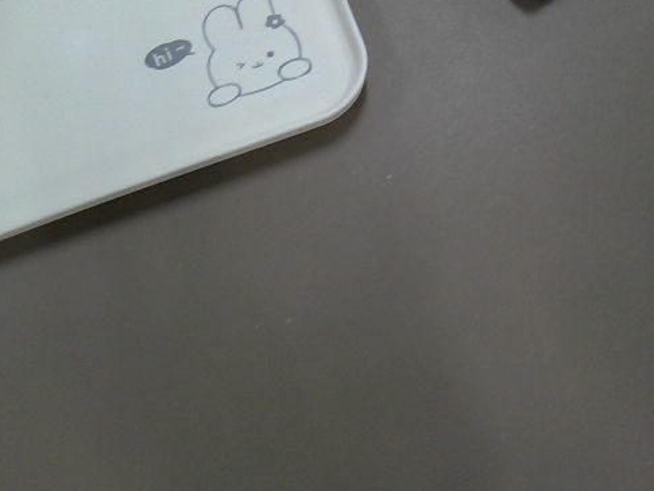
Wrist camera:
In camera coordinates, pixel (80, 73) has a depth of 36 cm.
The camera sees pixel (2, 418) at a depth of 31 cm.
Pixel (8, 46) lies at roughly 38 cm from the camera.
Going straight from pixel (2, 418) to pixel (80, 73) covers 20 cm.
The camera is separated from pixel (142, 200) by 34 cm.
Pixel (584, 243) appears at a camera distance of 29 cm.
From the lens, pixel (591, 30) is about 32 cm away.
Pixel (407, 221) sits 31 cm from the camera.
